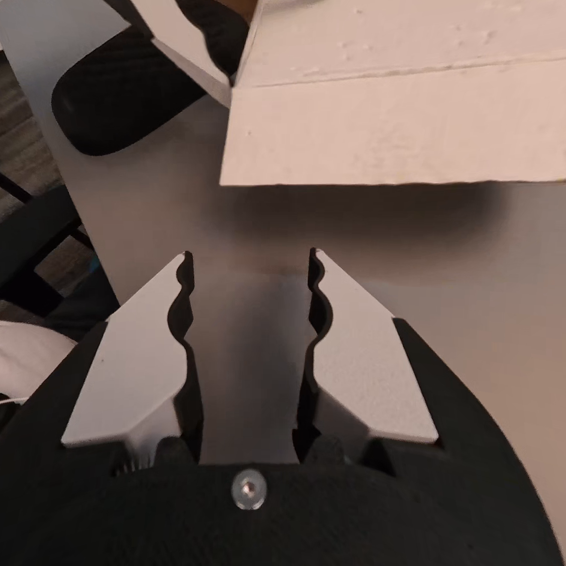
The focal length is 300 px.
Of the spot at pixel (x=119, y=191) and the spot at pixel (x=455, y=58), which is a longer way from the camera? the spot at pixel (x=119, y=191)
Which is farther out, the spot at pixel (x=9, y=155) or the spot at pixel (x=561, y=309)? the spot at pixel (x=9, y=155)
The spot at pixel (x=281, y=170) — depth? approx. 0.140 meters
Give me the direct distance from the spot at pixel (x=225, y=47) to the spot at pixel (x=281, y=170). approx. 0.180 meters
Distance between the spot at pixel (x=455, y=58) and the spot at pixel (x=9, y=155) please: approx. 2.121 meters
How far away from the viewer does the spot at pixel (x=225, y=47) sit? approx. 0.241 meters
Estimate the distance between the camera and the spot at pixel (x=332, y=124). approx. 0.139 meters
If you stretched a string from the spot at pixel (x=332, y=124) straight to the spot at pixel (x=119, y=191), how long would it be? approx. 0.168 meters
